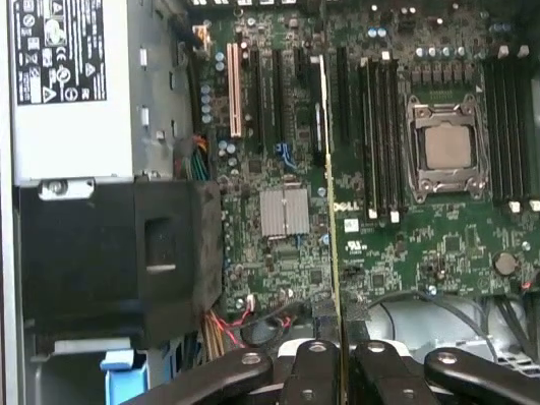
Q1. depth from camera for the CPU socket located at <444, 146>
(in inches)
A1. 15.0 in

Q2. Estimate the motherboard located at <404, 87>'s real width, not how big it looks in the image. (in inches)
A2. 12.2 in

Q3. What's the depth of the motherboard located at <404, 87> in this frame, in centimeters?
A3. 39.0 cm

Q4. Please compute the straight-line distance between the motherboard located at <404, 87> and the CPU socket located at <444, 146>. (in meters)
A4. 0.069 m

